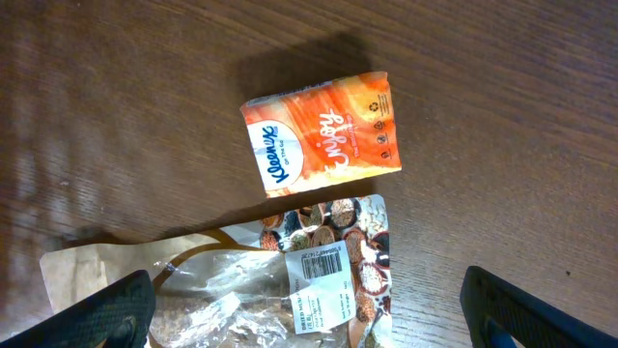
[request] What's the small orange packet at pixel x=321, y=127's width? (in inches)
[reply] 2.0 inches
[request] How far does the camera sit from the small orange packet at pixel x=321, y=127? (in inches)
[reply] 6.2 inches
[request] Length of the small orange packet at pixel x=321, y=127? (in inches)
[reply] 2.8 inches
